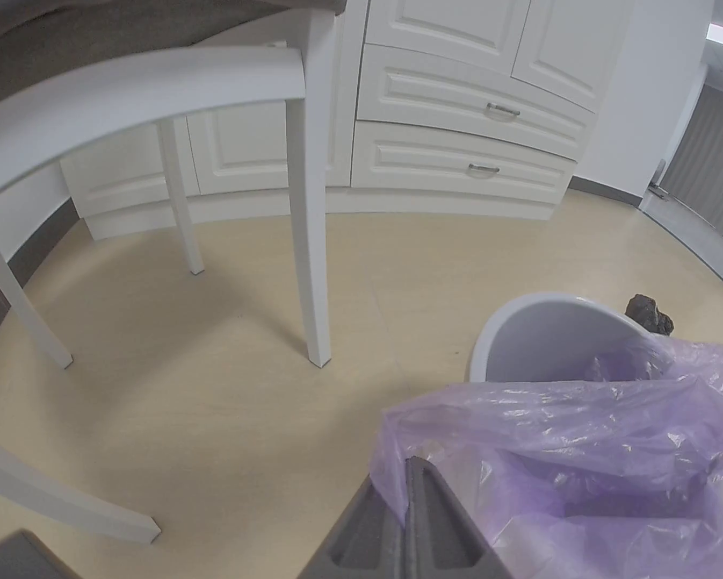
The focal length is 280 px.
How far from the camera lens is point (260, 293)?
0.538 m

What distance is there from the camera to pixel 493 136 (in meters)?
0.698

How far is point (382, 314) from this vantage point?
0.510 m

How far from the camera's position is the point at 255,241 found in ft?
2.235

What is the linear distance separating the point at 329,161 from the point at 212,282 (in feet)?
1.352

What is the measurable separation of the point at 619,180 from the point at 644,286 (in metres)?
1.414

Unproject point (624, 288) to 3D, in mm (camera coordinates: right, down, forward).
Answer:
(834, -23, 652)

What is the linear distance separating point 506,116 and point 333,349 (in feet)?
2.529

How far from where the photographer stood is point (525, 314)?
193 mm

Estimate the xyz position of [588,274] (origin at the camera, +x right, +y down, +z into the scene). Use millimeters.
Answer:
(690, -62, 685)

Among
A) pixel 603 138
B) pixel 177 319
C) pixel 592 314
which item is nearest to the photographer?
pixel 592 314

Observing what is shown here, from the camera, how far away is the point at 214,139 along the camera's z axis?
606 millimetres

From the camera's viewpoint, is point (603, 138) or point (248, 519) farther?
point (603, 138)

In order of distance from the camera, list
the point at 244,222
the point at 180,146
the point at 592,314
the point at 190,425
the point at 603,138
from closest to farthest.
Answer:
the point at 592,314 → the point at 190,425 → the point at 180,146 → the point at 244,222 → the point at 603,138

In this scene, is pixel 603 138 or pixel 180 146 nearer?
pixel 180 146

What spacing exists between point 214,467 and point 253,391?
119 millimetres

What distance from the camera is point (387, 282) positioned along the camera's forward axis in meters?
0.582

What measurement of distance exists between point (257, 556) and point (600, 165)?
233.9cm

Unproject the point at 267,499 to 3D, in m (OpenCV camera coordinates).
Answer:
(-0.119, 0.240, 0.268)

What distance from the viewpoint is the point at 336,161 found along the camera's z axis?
0.705m

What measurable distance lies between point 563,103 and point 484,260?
584 mm

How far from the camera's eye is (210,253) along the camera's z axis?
2.088 ft

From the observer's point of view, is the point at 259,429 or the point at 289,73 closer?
the point at 289,73
